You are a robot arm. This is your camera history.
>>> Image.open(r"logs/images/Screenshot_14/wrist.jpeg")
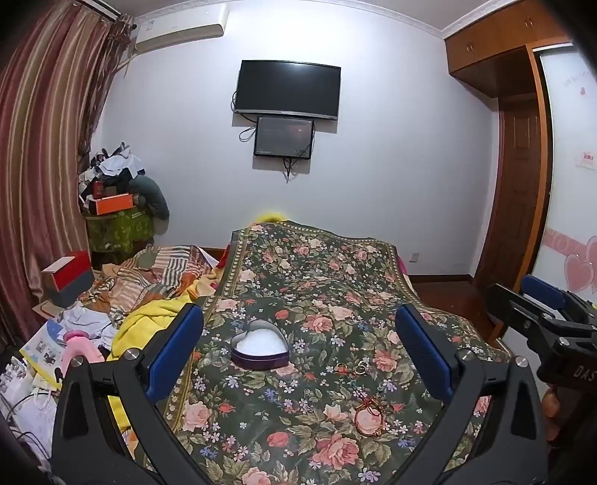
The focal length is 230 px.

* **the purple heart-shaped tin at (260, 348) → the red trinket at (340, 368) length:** 15 centimetres
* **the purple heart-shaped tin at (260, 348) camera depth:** 36 centimetres
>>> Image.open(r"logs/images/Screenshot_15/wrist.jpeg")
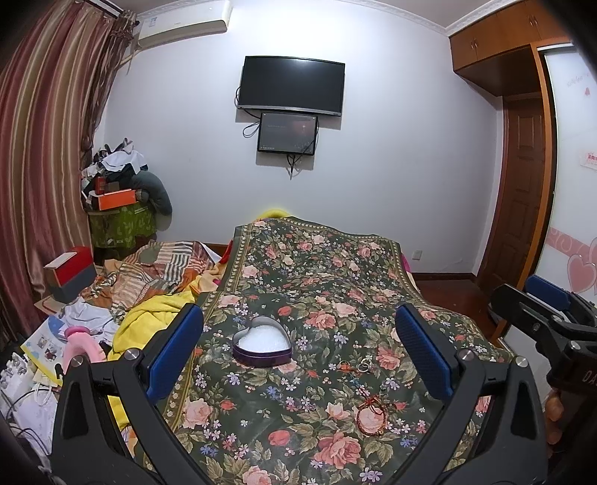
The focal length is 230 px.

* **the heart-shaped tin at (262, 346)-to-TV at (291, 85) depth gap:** 97 centimetres
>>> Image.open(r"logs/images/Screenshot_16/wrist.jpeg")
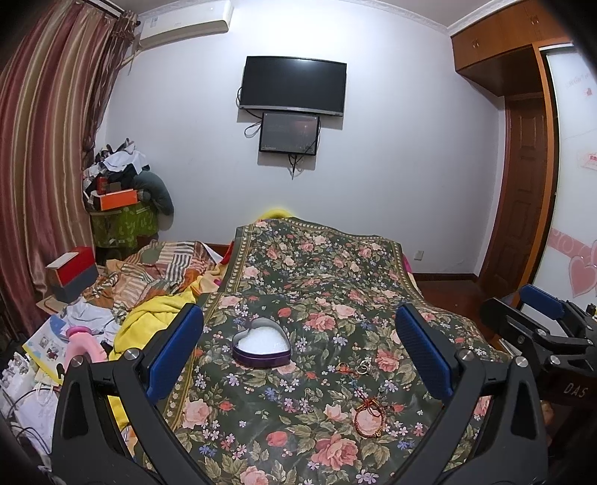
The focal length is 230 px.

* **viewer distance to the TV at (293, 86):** 132 centimetres
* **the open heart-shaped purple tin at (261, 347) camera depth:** 36 centimetres
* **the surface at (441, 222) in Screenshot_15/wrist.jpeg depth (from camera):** 177 centimetres
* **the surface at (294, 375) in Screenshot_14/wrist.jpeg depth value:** 33 centimetres
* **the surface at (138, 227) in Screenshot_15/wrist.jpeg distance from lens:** 134 centimetres
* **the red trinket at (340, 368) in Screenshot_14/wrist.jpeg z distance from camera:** 36 centimetres
